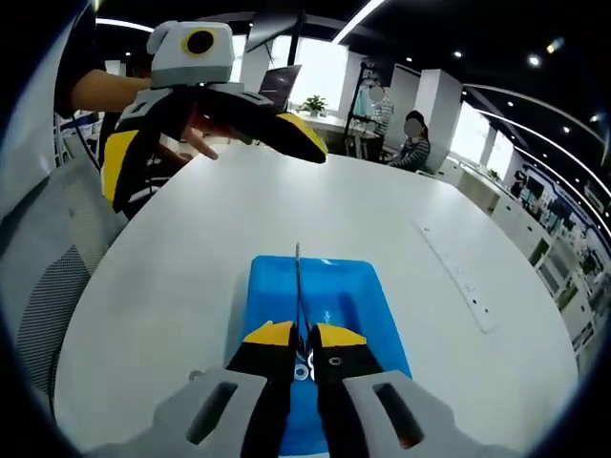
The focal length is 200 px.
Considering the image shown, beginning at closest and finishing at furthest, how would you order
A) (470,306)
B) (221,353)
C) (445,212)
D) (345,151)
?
(221,353), (470,306), (445,212), (345,151)

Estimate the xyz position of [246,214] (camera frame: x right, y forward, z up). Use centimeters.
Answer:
(-10.0, 32.9, 3.2)

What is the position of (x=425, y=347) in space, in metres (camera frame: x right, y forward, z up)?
(0.138, 0.177, -0.133)

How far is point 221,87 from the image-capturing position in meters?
0.130

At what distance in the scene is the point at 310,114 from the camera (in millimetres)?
2775

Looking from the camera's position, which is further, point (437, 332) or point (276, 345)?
point (437, 332)

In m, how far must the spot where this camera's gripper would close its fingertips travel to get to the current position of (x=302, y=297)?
0.087

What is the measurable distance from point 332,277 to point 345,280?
0.015 metres

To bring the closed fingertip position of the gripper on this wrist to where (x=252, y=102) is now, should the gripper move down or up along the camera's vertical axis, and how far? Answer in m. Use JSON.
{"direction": "up", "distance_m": 0.163}

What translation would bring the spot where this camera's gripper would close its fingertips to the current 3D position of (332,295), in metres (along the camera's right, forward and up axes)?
(0.026, 0.093, -0.008)

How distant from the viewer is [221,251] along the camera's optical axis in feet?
0.827

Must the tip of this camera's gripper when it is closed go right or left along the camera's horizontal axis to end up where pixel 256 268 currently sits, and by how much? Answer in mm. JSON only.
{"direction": "left", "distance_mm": 49}

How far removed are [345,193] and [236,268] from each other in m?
0.321

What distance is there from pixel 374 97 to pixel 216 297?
2.197 meters

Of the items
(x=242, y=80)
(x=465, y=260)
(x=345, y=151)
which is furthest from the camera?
(x=242, y=80)

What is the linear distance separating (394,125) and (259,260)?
477.6 centimetres

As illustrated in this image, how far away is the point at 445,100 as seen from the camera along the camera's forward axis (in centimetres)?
268.2

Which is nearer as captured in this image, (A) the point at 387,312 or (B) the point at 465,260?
(A) the point at 387,312

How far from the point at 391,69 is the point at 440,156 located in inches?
45.27

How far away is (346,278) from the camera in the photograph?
209 mm

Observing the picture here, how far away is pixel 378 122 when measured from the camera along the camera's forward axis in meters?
1.817

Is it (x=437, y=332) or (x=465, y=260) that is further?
(x=465, y=260)

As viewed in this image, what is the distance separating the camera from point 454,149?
3.600 metres

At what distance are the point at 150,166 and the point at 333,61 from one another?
4.265 m

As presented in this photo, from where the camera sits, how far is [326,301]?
0.215m

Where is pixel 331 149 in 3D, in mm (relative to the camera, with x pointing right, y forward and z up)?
(359, 2669, 1188)

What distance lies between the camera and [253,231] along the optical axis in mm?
298
